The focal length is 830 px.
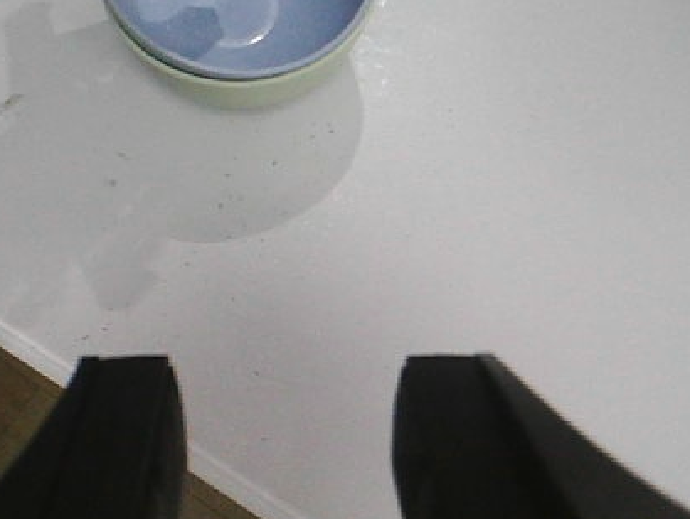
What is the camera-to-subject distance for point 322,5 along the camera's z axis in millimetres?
416

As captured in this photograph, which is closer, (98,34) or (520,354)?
(520,354)

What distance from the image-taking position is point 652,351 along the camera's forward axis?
0.395m

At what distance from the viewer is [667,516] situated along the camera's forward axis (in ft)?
0.269

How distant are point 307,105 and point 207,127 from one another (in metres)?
0.053

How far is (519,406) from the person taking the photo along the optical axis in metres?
0.100

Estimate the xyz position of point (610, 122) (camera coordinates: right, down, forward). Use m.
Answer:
(0.136, -0.071, 0.439)

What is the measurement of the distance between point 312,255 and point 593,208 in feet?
0.459

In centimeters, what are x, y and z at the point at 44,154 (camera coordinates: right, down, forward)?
(-15.2, -5.3, 40.7)

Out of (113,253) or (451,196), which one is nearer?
(113,253)

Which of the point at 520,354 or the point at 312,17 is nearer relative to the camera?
the point at 520,354

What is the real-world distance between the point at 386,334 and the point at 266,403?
0.063m

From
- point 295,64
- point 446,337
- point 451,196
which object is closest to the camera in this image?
point 295,64

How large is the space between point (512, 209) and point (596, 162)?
0.171ft

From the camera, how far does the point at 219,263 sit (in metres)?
0.393

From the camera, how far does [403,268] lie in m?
0.400

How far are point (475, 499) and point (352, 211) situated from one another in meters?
0.324

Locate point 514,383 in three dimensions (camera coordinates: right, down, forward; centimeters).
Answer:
(2.1, 1.5, 10.7)

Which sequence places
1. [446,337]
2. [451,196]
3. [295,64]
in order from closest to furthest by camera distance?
[295,64], [446,337], [451,196]

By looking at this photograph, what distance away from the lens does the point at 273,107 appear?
1.403 feet

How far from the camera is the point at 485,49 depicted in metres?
0.451

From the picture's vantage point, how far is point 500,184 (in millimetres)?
421

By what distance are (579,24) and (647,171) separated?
9.2cm
